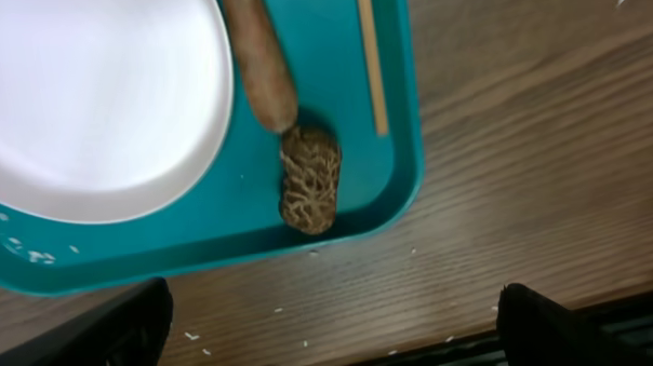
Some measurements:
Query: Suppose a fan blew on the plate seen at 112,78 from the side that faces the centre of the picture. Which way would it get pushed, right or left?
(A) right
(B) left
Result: B
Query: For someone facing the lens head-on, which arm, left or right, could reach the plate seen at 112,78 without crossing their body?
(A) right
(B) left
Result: A
